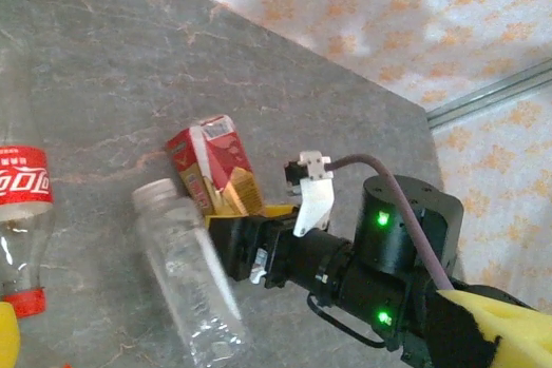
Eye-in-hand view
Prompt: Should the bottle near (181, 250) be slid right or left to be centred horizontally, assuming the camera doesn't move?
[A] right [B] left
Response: A

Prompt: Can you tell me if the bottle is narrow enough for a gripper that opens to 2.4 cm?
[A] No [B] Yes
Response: A

